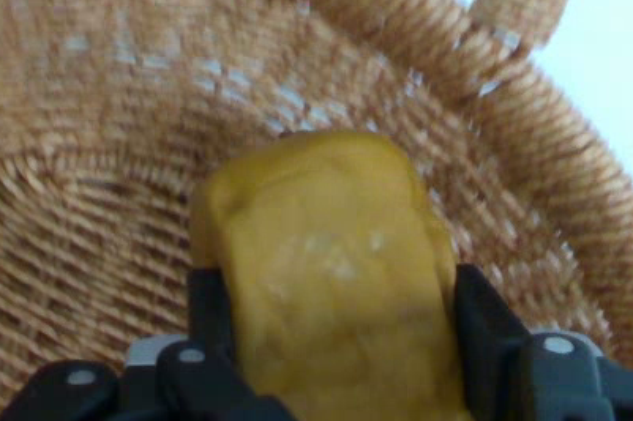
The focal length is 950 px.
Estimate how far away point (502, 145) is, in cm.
21.4
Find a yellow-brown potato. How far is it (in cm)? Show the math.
Pixel: (338, 287)
Endpoints: (234, 323), (454, 286)
Apparent size = √((454 - 234)² + (323 - 286)²) = 223 px
True size ≈ 4.3 cm
Depth = focal length · true size / apparent size = 950 · 4.3 / 223 = 18.3 cm
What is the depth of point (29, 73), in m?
0.24
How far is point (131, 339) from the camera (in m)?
0.25
